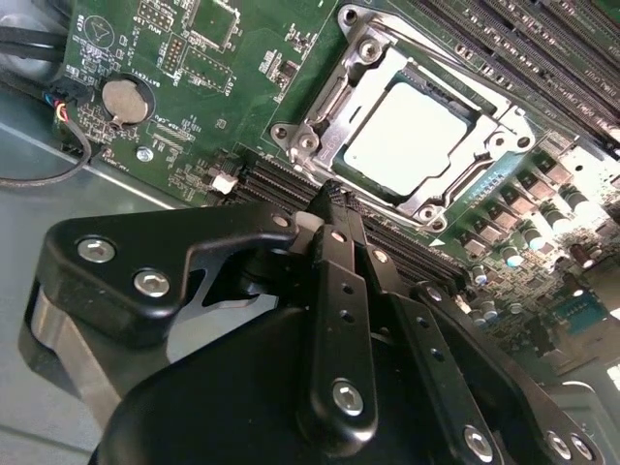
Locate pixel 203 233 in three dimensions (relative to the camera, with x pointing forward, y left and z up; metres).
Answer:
(0.090, 0.024, -0.001)

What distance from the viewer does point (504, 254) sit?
206 millimetres

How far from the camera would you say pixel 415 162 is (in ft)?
0.568

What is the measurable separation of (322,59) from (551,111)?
0.326ft

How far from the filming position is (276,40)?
0.154 metres

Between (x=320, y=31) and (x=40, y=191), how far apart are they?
13.7 centimetres

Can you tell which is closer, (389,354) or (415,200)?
(389,354)

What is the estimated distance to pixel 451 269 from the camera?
216 mm

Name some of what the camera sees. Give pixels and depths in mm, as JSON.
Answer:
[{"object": "motherboard", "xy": [223, 108], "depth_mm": 173}]

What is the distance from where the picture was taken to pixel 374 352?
8.6 centimetres

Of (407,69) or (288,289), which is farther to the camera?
(407,69)

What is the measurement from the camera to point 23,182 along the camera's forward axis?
158mm

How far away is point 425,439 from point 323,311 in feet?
0.098

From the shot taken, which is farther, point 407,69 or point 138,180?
point 138,180

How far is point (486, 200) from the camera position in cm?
19.1

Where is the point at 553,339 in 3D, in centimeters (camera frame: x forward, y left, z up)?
(22.5, -14.5, -6.5)

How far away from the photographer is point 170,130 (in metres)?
0.181
